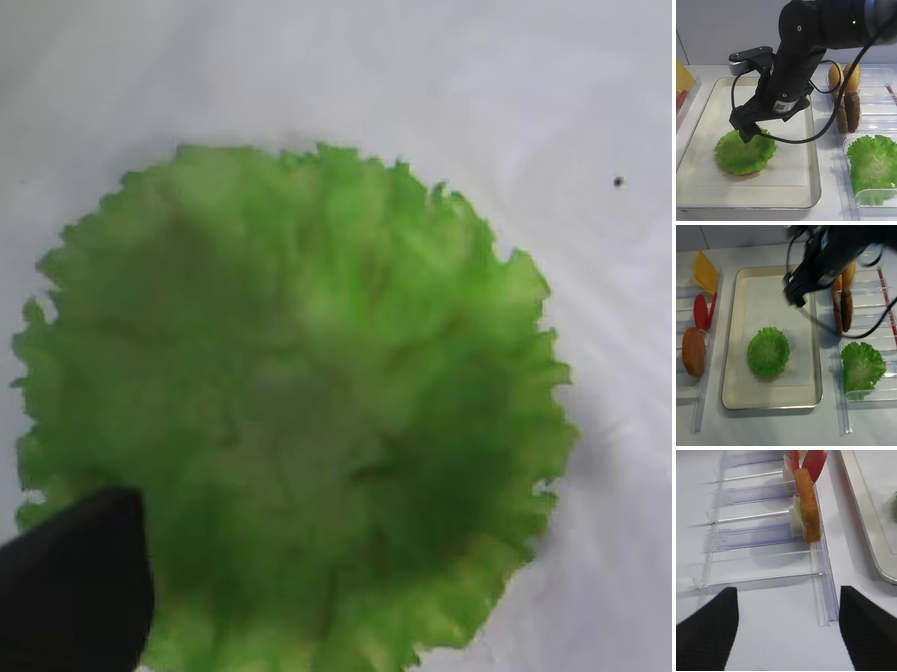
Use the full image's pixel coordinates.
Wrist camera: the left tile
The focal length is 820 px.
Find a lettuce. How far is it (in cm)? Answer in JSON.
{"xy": [292, 412], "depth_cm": 16.9}
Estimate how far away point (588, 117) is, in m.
0.180
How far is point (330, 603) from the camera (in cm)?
16.9
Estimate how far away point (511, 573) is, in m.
0.171
